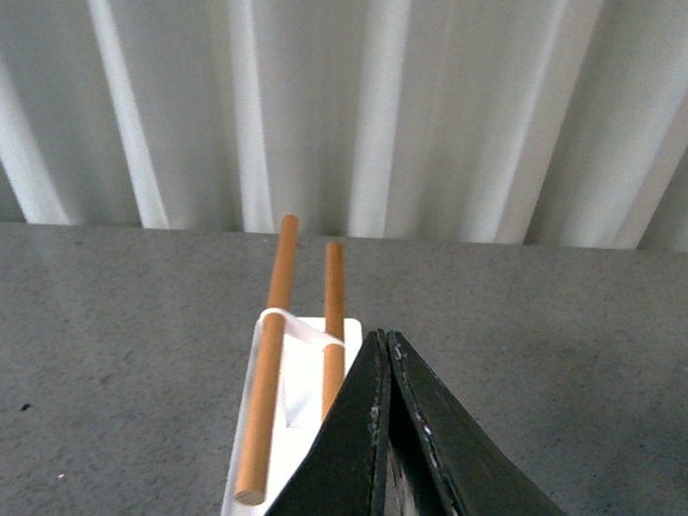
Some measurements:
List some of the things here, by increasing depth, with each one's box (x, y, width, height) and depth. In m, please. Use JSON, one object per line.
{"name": "brown cylindrical rod", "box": [235, 214, 63, 291], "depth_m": 0.220}
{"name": "brown cylindrical rod", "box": [322, 242, 23, 177], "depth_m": 0.309}

